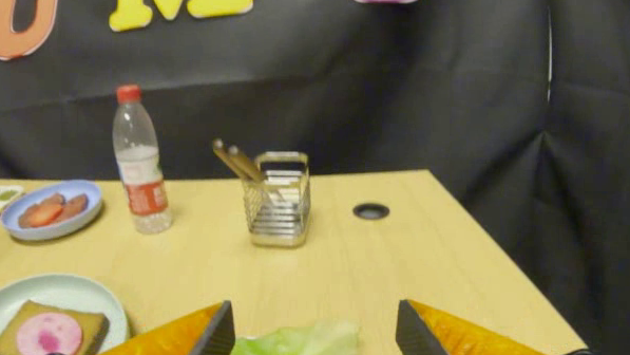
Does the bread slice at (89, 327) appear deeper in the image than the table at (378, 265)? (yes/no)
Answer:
No
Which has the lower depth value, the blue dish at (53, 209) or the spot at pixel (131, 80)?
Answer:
Pretty sure it's the blue dish at (53, 209).
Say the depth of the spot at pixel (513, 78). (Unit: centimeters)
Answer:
I'd say 67.5 centimeters.
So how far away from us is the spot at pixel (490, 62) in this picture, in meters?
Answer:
Estimated at 0.673 meters.
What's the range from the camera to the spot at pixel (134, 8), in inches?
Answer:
Approximately 23.7 inches.
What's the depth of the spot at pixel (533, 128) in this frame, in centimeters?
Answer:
About 70.8 centimeters.
